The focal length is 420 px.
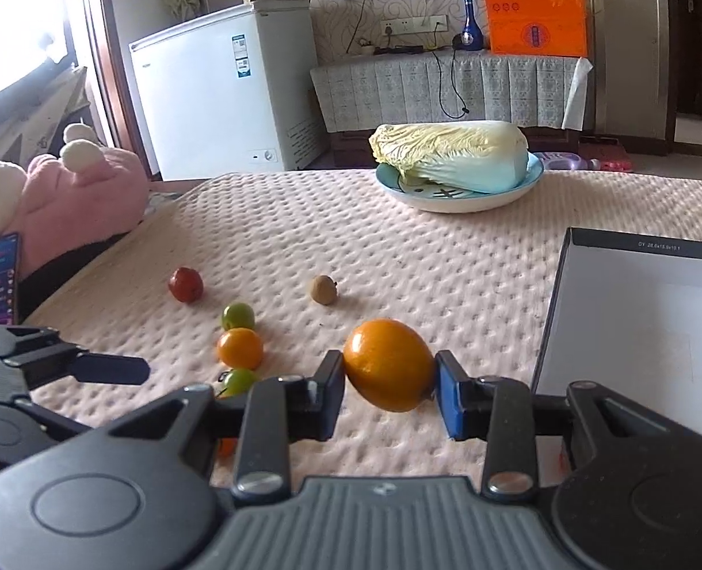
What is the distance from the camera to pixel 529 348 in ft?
0.880

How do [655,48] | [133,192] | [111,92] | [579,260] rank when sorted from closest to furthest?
[579,260]
[133,192]
[655,48]
[111,92]

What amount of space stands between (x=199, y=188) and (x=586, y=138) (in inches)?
70.38

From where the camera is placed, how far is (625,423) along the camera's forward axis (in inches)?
2.75

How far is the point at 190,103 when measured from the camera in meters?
1.817

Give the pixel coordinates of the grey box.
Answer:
(553, 317)

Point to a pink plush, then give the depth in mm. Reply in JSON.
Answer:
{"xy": [52, 202], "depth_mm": 454}

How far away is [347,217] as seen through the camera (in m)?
0.482

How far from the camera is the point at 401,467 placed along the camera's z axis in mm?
216

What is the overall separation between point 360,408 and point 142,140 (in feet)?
7.783

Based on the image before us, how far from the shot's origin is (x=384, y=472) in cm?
21.5

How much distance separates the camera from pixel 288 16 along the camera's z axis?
1.699 meters

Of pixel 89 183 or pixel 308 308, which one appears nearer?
pixel 308 308

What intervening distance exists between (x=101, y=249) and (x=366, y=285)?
0.372m

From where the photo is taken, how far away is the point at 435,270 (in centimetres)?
36.7

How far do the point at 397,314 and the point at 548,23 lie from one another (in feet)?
5.084

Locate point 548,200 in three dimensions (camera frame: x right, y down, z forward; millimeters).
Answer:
(222, -94, 439)

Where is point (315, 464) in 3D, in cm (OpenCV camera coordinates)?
(-2.2, 10.2, 22.7)

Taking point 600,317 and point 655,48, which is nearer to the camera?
point 600,317
